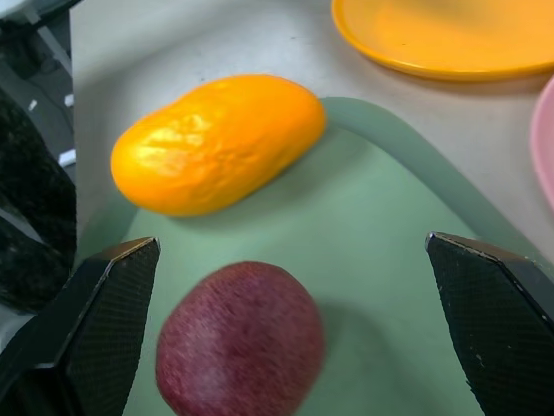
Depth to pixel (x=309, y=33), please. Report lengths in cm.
31.6
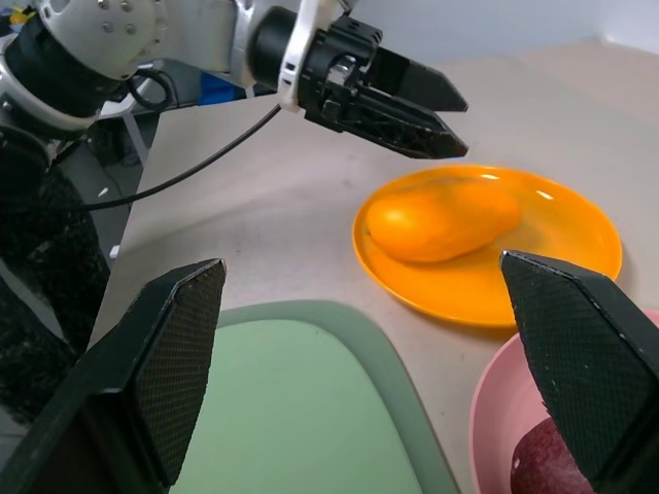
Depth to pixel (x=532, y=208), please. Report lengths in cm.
35.2
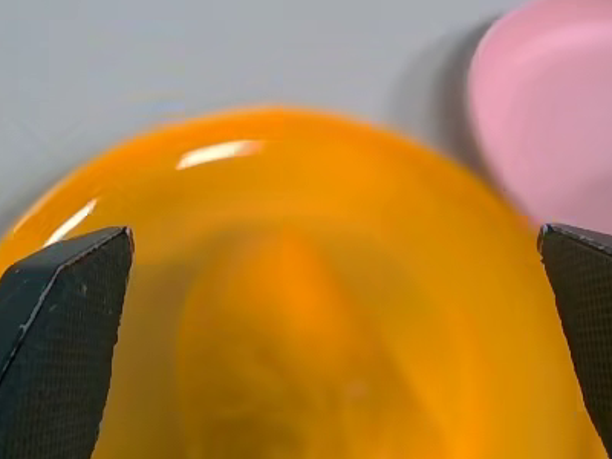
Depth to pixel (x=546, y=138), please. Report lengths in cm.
26.4
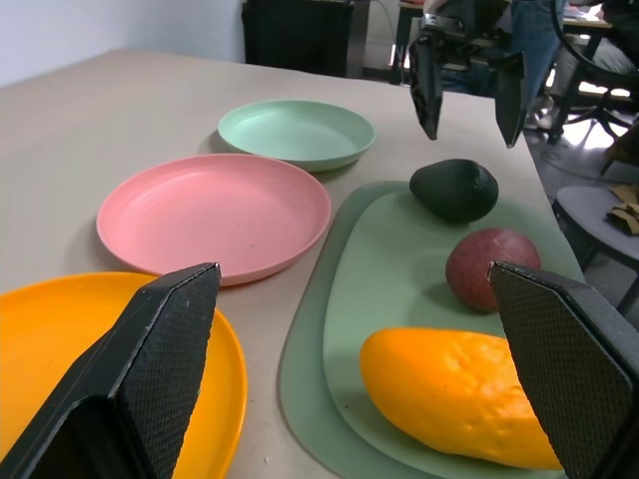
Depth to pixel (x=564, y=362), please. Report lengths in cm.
7.2
